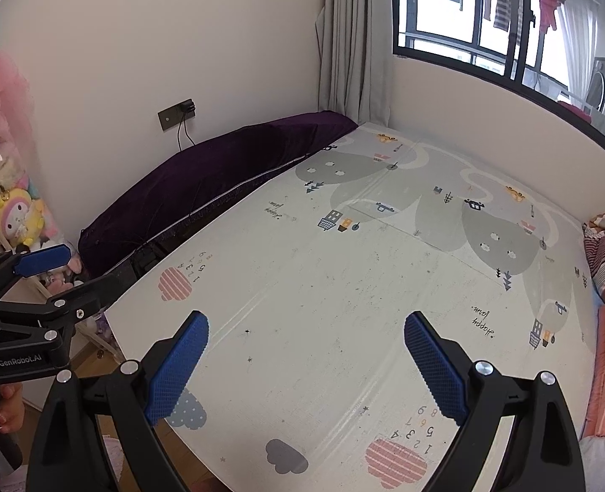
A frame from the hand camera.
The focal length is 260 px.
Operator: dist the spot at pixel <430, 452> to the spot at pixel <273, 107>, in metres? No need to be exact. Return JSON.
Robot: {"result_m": 1.61}
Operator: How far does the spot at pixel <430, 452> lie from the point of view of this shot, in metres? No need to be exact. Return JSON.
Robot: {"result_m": 0.40}
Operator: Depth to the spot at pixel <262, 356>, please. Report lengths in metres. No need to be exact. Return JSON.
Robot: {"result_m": 0.60}
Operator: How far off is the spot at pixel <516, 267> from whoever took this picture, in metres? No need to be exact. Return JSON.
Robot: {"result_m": 0.70}
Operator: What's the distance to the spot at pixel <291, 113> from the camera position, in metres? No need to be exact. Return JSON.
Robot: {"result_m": 1.43}
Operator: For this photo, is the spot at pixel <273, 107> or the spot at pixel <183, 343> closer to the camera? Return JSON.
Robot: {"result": "spot at pixel <183, 343>"}
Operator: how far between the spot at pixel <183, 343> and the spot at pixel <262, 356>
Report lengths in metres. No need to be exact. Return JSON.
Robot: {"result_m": 0.56}
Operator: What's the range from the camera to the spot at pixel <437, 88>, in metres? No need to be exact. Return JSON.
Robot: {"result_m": 1.14}
